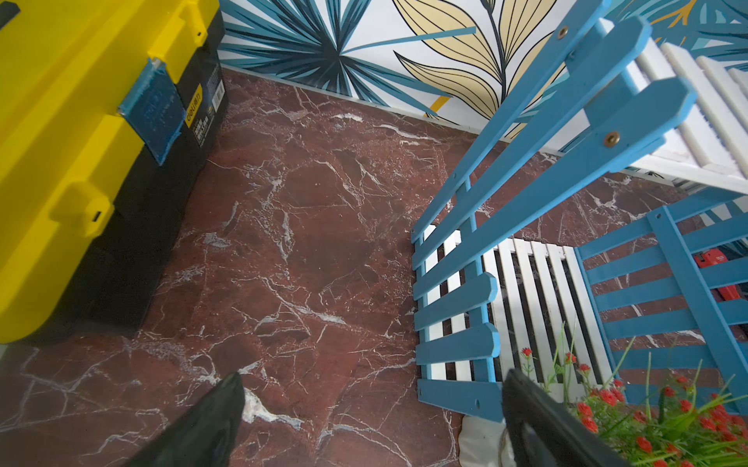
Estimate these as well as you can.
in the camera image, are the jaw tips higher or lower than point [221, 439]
Higher.
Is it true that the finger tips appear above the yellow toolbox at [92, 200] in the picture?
No.
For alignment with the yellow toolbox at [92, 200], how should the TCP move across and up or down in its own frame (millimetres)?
Left 193mm, then up 26mm.
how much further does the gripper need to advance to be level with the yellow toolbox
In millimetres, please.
~107mm.
